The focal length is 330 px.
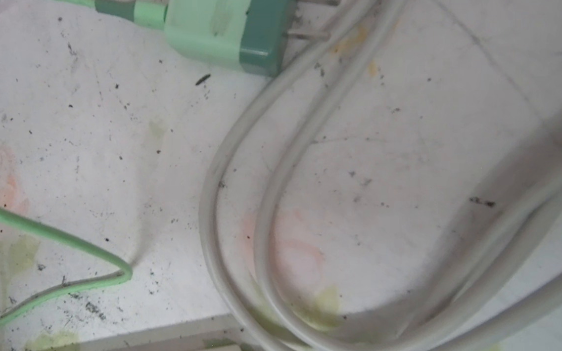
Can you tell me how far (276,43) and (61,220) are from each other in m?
0.134

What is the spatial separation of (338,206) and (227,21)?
8.3 cm

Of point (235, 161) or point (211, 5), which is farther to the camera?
point (235, 161)

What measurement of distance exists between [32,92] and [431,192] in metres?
0.191

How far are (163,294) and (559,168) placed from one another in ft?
0.542

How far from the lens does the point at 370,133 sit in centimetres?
14.8

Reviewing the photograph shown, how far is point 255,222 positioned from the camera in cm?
15.0

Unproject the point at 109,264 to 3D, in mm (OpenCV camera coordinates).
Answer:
(-89, 43, 155)

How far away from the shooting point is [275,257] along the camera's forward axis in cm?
15.2

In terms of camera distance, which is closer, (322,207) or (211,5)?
(211,5)

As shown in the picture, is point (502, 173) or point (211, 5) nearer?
point (211, 5)

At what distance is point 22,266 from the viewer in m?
0.157

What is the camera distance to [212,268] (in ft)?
0.495

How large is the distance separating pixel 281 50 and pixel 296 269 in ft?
0.282

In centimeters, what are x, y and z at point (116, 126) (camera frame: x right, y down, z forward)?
(-8.1, -2.3, 15.1)

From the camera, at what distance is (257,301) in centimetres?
15.4

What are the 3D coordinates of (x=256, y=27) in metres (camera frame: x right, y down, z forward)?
(-0.010, -0.049, 0.122)

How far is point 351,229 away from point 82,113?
13.7 cm

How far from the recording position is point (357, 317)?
152 millimetres

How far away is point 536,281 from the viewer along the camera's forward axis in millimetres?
150

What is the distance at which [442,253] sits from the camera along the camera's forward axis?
0.149m
